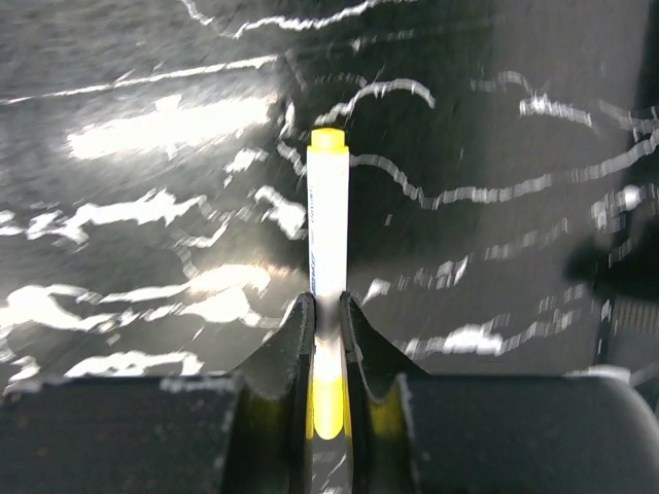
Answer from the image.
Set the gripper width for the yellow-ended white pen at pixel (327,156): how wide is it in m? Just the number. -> 0.012
